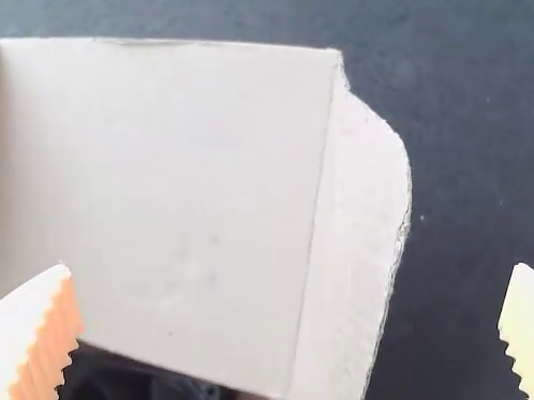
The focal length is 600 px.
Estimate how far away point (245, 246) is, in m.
0.208
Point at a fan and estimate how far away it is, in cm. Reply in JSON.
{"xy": [109, 390], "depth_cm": 28.0}
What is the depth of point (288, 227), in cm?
20.4
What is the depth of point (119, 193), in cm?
22.3
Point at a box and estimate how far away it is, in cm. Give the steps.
Pixel: (219, 194)
Edges: (165, 368), (174, 41)
Span in pixels = sqrt((174 - 165)^2 + (368 - 41)^2) = 327 px
Physical span ≈ 12.6 cm
Distance = focal length * physical span / span in pixels = 600 * 12.6 / 327 = 23.1 cm
